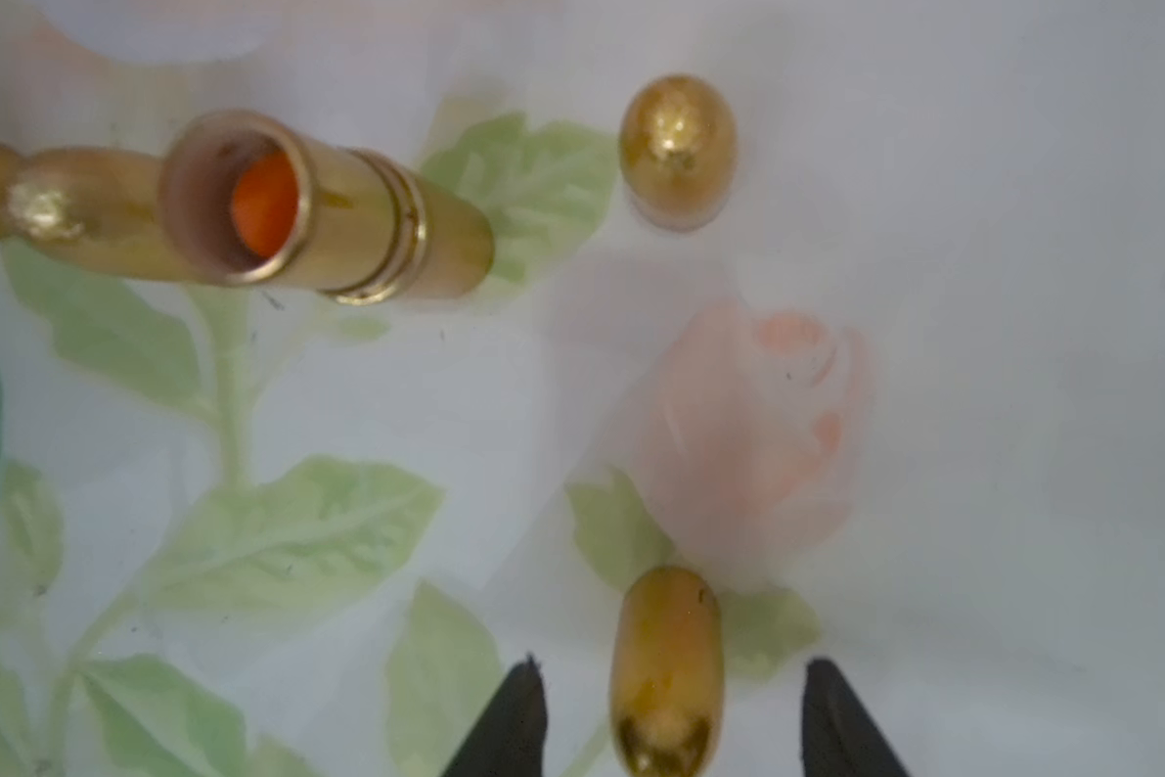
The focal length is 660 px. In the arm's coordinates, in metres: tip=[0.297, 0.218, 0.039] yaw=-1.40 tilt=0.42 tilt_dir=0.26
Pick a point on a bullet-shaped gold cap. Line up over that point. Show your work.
Bullet-shaped gold cap: pixel (665, 664)
Spot straight below the gripper: (675, 689)
Offset right in the picture ≈ -0.002 m
Offset up in the picture ≈ 0.001 m
Picture right, in the arm's axes = (cos(yaw), sin(yaw)) = (cos(-1.40), sin(-1.40)) = (0.170, -0.985)
Picture up, in the arm's axes = (-sin(yaw), cos(yaw)) = (0.985, 0.170)
Move = offset right * picture right + offset up * picture up = -0.002 * (0.170, -0.985) + 0.001 * (0.985, 0.170) = (0.001, 0.002) m
Target = tip + move = (0.297, 0.218) + (0.001, 0.002) = (0.298, 0.220) m
Length of the move = sqrt(0.001^2 + 0.002^2) = 0.002 m
Lined up before moving (within 0.02 m)? 0.002 < 0.02, so yes
